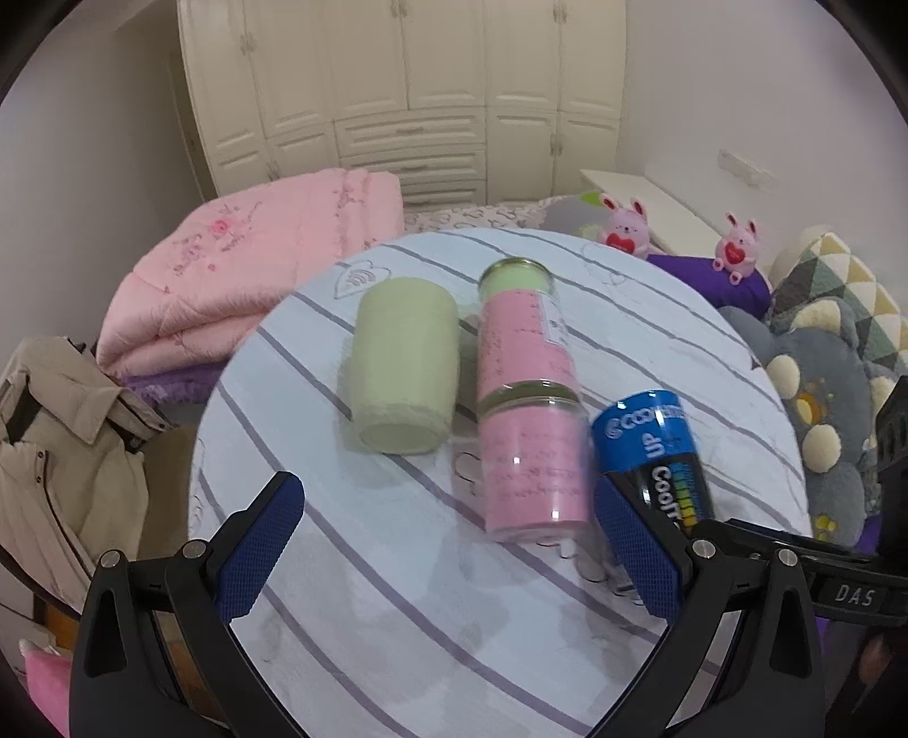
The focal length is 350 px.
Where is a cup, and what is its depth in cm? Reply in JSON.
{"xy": [402, 369], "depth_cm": 20.7}
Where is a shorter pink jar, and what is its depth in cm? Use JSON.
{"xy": [533, 466], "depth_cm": 16.7}
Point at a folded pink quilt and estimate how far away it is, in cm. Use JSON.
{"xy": [243, 267], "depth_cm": 73.1}
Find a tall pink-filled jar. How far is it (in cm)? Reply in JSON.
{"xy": [525, 335], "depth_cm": 21.5}
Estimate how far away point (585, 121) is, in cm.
146.2
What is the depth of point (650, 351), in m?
0.28
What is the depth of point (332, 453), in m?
0.23
